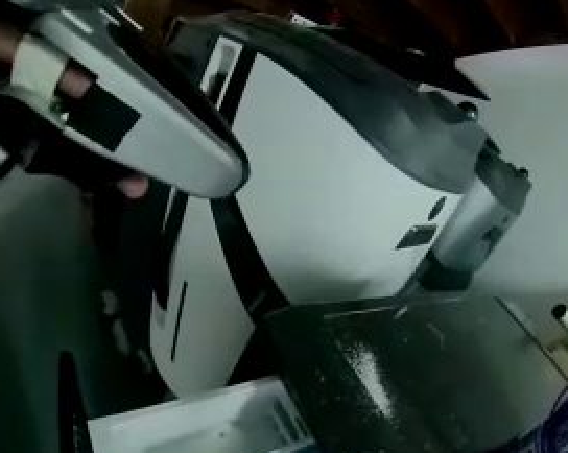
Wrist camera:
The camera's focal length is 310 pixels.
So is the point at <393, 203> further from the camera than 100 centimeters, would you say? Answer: No.
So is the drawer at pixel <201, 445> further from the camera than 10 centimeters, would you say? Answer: Yes.
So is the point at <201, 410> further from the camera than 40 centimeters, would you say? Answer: No.
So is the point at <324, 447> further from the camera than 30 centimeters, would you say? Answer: No.
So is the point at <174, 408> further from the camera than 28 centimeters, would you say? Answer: No.
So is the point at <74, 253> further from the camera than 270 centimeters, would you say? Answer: No.
